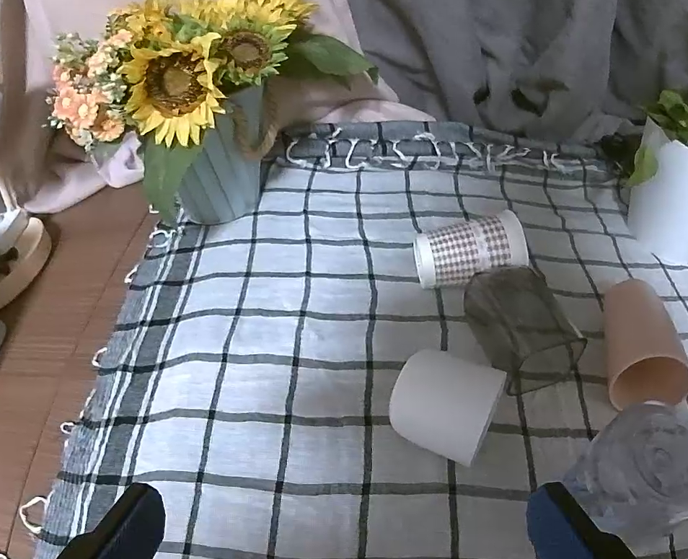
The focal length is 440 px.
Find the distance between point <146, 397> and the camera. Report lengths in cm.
33.6
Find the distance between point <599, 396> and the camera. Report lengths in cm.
31.7
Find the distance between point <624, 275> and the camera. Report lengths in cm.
42.7
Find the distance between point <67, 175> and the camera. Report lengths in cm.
61.1
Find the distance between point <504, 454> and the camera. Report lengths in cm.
28.8
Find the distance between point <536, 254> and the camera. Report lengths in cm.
44.9
